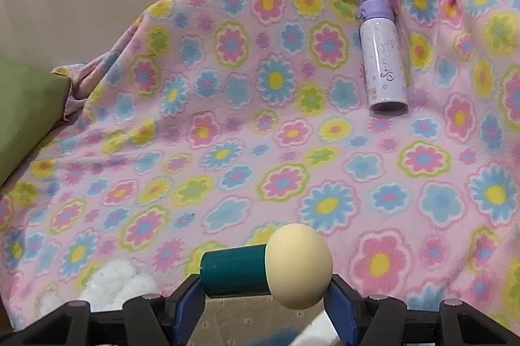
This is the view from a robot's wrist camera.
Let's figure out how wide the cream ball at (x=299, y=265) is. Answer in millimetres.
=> around 26 millimetres
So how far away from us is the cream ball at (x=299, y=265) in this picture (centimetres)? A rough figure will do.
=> around 12 centimetres
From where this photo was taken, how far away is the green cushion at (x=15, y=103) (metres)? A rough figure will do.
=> around 0.53 metres
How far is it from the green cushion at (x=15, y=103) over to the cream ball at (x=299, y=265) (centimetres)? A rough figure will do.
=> around 68 centimetres
